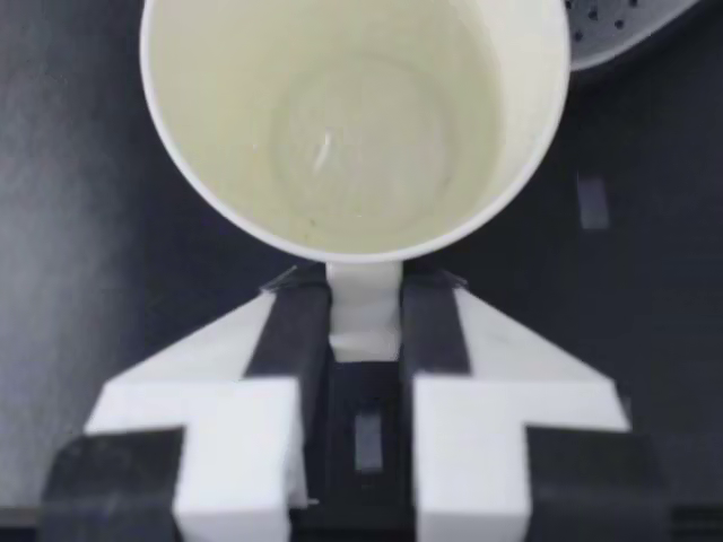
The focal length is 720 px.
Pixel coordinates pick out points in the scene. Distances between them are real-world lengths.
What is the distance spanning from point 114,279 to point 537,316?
162 mm

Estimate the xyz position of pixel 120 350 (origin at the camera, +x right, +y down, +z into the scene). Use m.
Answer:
(-0.091, 0.027, 0.276)

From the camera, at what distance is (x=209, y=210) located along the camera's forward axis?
0.280m

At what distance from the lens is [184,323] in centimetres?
27.6

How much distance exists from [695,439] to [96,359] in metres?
0.224

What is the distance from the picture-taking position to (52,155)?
0.287 meters

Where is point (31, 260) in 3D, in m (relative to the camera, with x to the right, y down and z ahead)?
(-0.129, -0.008, 0.282)

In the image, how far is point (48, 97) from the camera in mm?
291

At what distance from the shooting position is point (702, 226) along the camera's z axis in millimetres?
268

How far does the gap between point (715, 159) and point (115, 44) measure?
239mm

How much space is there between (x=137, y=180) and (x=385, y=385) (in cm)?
12.6

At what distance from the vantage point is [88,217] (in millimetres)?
283

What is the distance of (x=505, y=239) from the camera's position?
270 millimetres

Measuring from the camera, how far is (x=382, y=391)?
26.7 centimetres

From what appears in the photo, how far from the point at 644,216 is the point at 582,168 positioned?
0.029 meters

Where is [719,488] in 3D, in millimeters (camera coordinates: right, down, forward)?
(129, 74, 256)

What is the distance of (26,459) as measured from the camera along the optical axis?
27.4cm

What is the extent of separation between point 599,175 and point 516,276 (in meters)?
0.050
